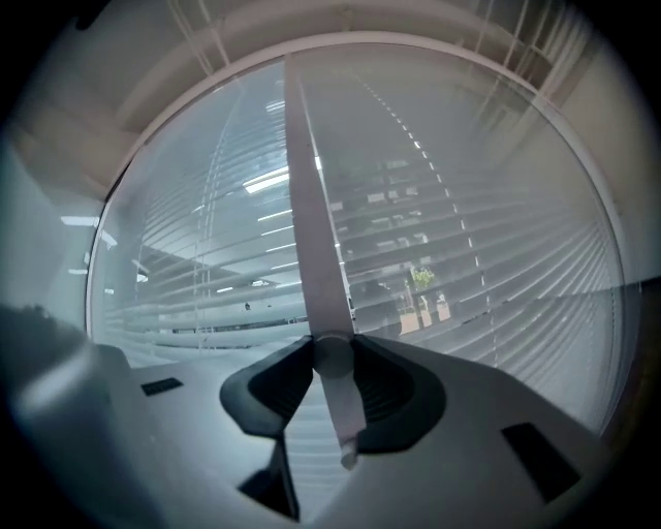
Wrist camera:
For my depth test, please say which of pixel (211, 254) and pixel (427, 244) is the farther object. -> Pixel (211, 254) is further.
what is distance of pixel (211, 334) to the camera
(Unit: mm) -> The depth is 155 millimeters.
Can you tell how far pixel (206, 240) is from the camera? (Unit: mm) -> It's 181 millimeters away.
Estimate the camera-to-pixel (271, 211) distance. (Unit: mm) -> It's about 175 millimeters away.
